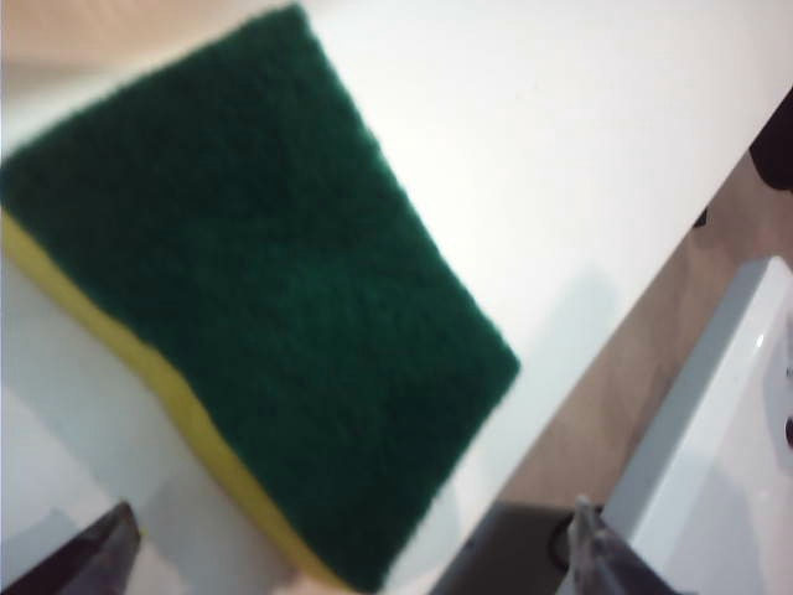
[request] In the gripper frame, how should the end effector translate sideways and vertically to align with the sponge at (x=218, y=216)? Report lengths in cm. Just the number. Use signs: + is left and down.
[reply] 2.5, -4.3
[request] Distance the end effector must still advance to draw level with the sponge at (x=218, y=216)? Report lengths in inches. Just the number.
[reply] 1.3
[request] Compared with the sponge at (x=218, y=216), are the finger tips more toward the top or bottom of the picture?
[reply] bottom
